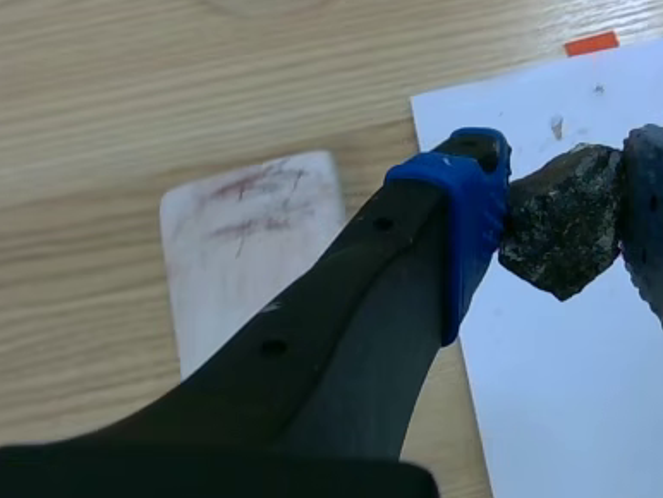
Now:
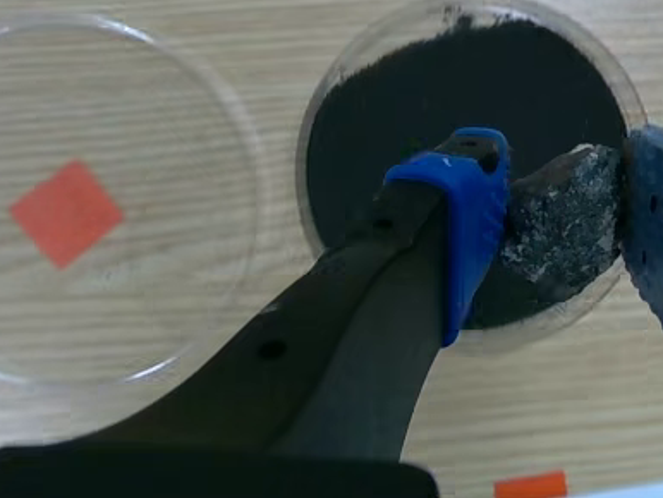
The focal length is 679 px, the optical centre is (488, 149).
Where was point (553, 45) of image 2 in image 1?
out of view
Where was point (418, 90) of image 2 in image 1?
out of view
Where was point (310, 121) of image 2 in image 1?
out of view
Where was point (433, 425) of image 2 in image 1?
[515, 7]
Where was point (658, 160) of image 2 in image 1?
on the gripper
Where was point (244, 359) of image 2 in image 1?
on the gripper
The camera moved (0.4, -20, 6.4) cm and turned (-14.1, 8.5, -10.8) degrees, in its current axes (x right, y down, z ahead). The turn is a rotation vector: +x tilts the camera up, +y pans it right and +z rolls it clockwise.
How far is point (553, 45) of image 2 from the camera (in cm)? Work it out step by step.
In image 1: out of view, so can't triangulate
Depth ≈ 18.8 cm
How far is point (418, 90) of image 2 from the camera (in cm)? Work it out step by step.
In image 1: out of view, so can't triangulate
Depth ≈ 18.4 cm
